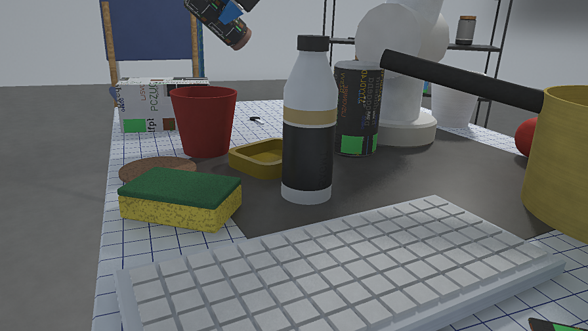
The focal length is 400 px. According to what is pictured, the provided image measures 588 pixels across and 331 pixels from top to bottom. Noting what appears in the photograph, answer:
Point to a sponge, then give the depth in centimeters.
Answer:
(180,199), 34.2 centimeters

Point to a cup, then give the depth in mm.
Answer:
(204,119), 496 mm

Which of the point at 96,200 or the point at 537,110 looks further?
the point at 96,200

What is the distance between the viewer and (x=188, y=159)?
504 mm

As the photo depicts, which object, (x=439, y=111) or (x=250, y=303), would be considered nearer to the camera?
(x=250, y=303)

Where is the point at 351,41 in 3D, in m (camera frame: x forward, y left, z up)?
(1.937, -0.276, 0.596)

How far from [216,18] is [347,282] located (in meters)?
0.68

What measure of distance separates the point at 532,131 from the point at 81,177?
2014 millimetres

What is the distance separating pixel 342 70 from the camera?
51.0 cm

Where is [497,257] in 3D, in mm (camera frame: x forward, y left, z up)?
(296, -150, -67)

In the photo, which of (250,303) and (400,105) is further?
(400,105)

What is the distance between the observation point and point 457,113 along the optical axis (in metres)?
0.70

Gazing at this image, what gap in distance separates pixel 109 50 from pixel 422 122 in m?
1.61

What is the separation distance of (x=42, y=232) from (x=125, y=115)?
1174 millimetres

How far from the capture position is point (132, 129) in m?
0.62

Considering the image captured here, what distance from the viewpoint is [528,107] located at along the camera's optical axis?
15.95 inches

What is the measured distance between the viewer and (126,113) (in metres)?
0.61

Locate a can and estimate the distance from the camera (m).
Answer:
(357,107), 0.515 m

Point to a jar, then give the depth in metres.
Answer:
(209, 18), 0.794 metres

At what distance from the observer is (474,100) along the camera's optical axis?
701 mm

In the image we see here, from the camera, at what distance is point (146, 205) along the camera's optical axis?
0.35 metres
